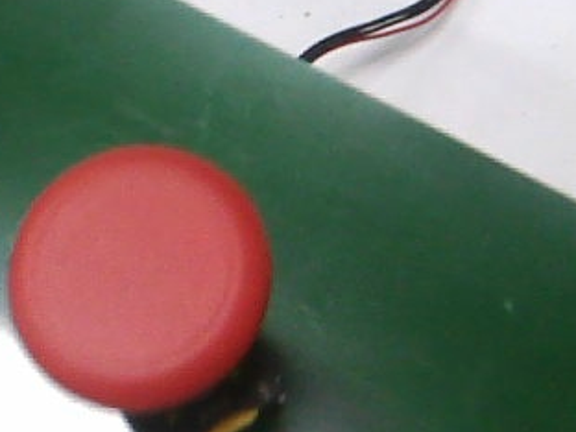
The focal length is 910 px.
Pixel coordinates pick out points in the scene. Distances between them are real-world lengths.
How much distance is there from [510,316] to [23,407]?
10.6cm

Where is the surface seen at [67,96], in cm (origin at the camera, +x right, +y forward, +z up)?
(-5.3, 21.8, 2.9)

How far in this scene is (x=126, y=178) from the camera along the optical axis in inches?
5.19

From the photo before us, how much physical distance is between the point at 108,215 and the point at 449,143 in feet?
0.351

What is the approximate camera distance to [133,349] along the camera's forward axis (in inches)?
4.76

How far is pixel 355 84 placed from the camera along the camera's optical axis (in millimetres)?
301

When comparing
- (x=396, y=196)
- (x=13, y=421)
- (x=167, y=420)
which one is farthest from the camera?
(x=396, y=196)

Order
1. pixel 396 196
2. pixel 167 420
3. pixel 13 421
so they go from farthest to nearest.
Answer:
1. pixel 396 196
2. pixel 13 421
3. pixel 167 420

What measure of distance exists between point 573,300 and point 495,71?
120 mm

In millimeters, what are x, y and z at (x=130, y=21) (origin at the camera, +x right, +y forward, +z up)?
(-39, 226, 48)

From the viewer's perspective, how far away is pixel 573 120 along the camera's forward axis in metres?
0.298

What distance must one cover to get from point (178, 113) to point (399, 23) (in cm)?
10.9

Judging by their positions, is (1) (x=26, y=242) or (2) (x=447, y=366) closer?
(1) (x=26, y=242)

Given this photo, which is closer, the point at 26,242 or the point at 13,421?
the point at 26,242

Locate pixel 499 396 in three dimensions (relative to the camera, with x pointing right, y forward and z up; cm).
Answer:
(4.3, 19.4, -3.8)

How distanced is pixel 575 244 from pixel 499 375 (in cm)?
3.4

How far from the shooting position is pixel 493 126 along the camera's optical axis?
0.297 m

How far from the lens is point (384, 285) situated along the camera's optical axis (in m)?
0.203

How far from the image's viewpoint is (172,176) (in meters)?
0.132

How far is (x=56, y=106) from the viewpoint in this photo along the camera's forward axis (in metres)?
0.218

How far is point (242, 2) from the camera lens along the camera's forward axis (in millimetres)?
313

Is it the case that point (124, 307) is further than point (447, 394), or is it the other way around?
point (447, 394)
